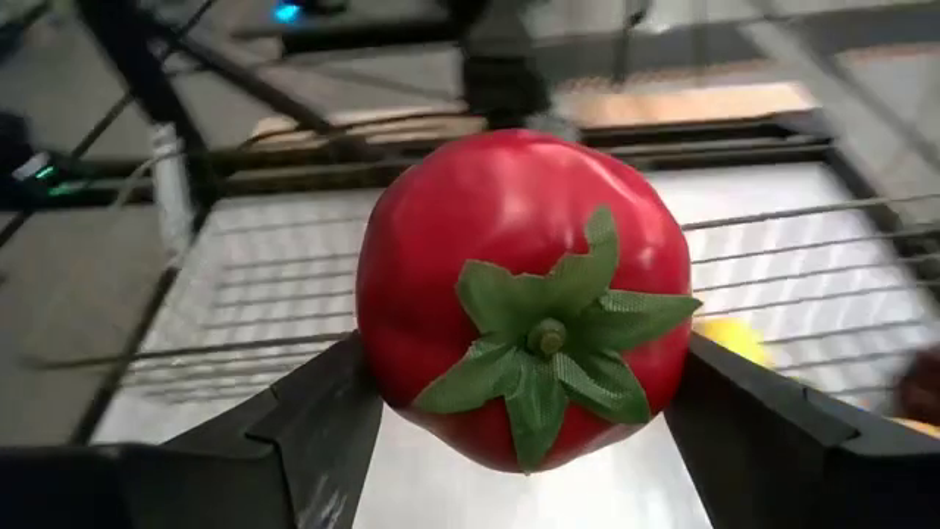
> Taking x to grow rightward, would the offset dx = x_object - x_centre for the yellow lemon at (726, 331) be negative or positive?
Positive.
> If this photo were mirrored left to right, would the yellow lemon end up on the left half?
Yes.
> Suppose the red tomato at (494, 203) were placed in the yellow lemon's spot. Would it appear smaller in the camera image than it does now?
Yes.
> Printing this photo line by line beginning at the top, would the yellow lemon start printing later than the red tomato at (494, 203)?
Yes.
> Suppose the lens is sharp at the distance of the fruit at (526, 306). Is the yellow lemon blurry from being behind the focus or in front of the focus?
Behind the focus.
